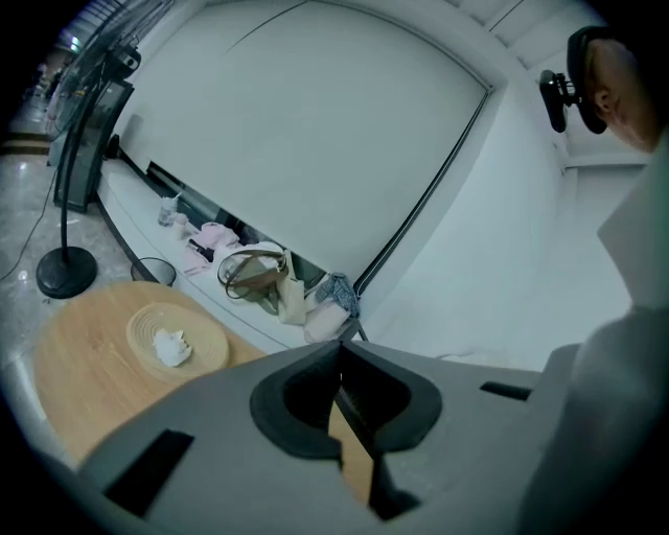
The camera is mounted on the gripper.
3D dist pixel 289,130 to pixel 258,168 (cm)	25.2
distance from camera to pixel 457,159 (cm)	66.7
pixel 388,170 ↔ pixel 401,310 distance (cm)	69.9
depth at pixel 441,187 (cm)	69.5
